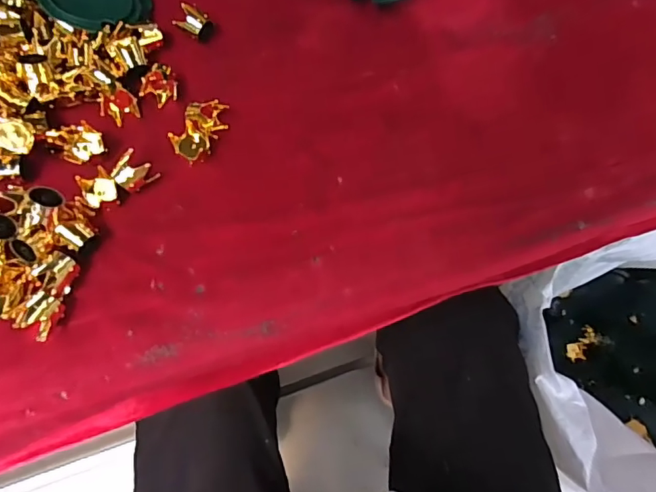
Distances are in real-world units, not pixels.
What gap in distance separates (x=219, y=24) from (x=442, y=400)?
1.244 feet

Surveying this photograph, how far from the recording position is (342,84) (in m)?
0.39

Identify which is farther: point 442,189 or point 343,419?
point 343,419

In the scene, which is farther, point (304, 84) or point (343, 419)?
point (343, 419)

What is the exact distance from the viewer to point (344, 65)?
0.40 meters

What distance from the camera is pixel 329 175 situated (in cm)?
36.3

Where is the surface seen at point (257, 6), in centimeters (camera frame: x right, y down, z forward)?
(-6.4, -21.9, 42.3)

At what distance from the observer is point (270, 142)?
37.3 cm

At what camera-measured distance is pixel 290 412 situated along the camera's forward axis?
39.31 inches

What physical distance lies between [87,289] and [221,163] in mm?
130

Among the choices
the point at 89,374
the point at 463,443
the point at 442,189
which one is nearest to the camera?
the point at 89,374

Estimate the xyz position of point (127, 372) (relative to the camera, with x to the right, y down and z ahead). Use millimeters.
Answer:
(-132, 83, 317)

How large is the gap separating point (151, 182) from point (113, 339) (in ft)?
0.38

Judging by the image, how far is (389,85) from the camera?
1.267ft

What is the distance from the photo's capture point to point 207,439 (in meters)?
0.38

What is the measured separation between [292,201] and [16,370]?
0.697 feet

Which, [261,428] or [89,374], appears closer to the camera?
[89,374]

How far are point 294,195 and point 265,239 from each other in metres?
0.04

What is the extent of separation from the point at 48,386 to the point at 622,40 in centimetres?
52.3

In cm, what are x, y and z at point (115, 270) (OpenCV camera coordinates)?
(-14.9, 1.6, 33.3)

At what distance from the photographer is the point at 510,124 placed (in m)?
0.38

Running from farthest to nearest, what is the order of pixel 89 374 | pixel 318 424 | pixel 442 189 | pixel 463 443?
pixel 318 424
pixel 463 443
pixel 442 189
pixel 89 374

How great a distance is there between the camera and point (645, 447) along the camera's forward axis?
0.58 meters
